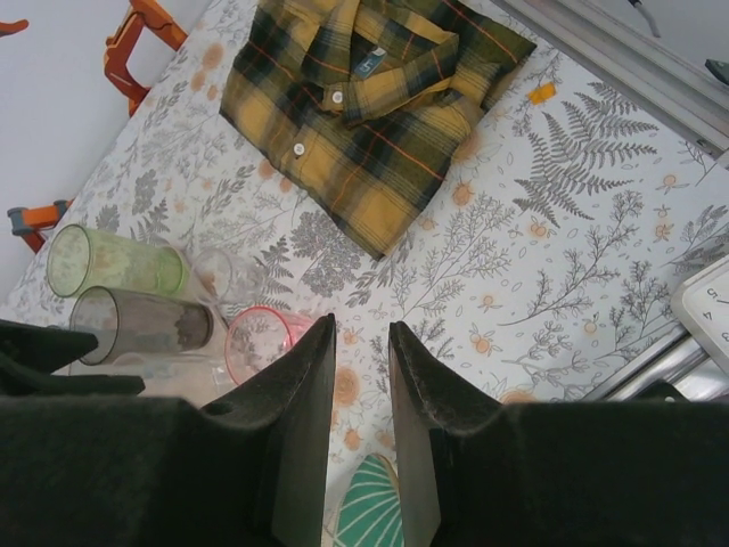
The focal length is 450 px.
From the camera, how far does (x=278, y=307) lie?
531 mm

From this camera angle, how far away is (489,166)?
434 mm

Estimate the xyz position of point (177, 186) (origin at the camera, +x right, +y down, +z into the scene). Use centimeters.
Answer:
(-27.1, -12.2, 63.7)

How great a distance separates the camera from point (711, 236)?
347 millimetres

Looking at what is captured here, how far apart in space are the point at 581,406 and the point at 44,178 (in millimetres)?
893

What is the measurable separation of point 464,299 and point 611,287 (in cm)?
12.6

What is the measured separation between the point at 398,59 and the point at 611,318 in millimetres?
326

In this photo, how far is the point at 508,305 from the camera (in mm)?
411

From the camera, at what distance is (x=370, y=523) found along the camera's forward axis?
343mm

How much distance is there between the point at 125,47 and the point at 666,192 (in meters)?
0.718

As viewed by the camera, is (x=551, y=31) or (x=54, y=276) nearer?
(x=551, y=31)

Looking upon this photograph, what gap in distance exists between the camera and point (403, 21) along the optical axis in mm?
459

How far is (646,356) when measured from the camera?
0.358 m

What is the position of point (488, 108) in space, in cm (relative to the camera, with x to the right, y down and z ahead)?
(11.7, -15.7, 42.9)

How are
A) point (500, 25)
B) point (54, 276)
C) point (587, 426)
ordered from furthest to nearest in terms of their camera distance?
point (54, 276), point (500, 25), point (587, 426)

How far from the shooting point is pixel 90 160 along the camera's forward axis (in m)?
0.750

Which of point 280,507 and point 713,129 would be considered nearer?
point 280,507

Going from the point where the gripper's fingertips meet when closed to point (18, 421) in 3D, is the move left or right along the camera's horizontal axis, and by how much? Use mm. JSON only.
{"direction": "left", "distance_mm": 25}

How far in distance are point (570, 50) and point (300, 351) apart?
0.441m

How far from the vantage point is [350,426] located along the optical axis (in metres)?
0.470

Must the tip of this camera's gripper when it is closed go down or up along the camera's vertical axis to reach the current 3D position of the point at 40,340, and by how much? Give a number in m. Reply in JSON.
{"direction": "down", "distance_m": 0.034}

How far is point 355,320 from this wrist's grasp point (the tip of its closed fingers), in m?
0.334

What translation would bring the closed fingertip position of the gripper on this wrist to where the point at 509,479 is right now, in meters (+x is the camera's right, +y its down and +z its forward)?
(0.014, -0.001, -0.111)

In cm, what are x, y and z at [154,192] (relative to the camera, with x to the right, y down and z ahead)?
(-31.4, -11.8, 65.9)

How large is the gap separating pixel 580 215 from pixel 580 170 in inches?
1.63

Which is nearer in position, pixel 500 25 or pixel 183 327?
pixel 500 25

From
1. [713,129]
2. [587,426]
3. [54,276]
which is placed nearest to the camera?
[587,426]
